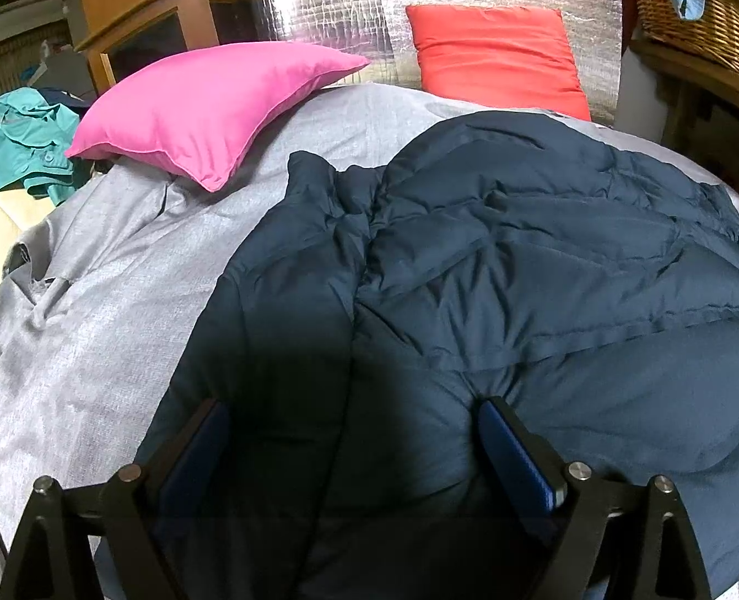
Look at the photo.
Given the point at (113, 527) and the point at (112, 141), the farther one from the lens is the point at (112, 141).
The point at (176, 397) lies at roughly 11.6 centimetres from the camera.
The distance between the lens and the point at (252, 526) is 8.5 centimetres.
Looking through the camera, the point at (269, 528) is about 8.6 centimetres away.
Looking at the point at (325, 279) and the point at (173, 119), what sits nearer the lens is the point at (325, 279).
